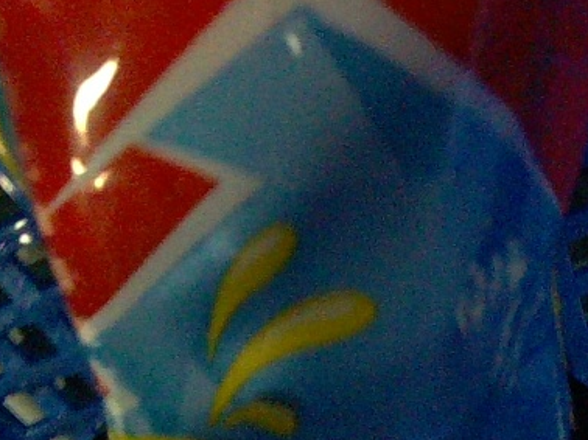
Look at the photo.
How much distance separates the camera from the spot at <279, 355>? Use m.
Its depth is about 0.065 m.
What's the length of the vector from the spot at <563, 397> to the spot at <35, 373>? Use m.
Roughly 0.104 m in a straight line.
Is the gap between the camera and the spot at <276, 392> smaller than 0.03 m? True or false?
False.
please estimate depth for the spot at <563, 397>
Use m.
0.077 m or so.
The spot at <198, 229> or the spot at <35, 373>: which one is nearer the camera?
It looks like the spot at <198, 229> is nearer.
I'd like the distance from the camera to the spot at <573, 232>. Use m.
0.121 m, roughly.
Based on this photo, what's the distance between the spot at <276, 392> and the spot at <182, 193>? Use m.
It comes to 0.023 m.
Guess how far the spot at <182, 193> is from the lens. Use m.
Roughly 0.063 m from the viewpoint.
